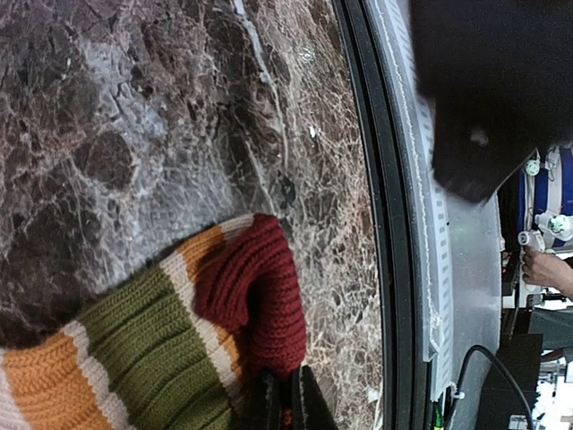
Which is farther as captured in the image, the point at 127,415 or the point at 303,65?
the point at 303,65

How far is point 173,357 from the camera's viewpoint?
7.2 cm

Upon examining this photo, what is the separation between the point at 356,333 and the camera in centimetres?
14.1

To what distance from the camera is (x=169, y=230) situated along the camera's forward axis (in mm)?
85

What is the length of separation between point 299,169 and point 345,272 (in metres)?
0.052

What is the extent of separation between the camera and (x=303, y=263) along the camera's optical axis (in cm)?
12.0

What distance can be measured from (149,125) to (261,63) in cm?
5.9

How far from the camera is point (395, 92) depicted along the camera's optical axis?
7.98 inches

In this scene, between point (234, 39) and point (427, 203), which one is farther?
point (427, 203)

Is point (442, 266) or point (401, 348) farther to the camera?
point (442, 266)

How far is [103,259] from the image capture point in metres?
0.071

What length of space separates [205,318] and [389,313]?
12.0 cm

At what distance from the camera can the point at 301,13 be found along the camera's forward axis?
5.51 inches

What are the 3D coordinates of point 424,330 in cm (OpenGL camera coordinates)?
(10.6, -8.3, -19.7)

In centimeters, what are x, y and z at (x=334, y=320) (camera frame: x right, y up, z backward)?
(2.5, -4.6, -13.1)

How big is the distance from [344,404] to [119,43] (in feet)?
0.580

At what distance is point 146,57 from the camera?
8.3 cm

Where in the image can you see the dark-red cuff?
(255, 300)
